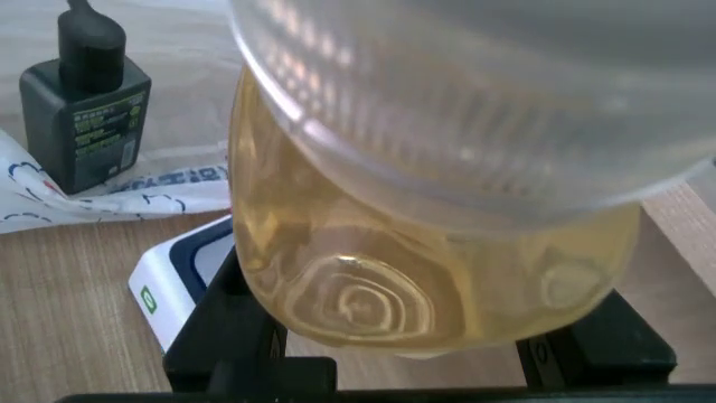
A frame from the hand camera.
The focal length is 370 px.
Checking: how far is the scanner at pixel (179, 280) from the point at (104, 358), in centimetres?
Around 7.2 centimetres, point to point.
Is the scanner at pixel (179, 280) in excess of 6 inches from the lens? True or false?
True.
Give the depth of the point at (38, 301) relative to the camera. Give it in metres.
I'd estimate 0.237 metres.
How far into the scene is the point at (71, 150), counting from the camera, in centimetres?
Maybe 24.1 centimetres.
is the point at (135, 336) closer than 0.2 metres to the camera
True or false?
False.
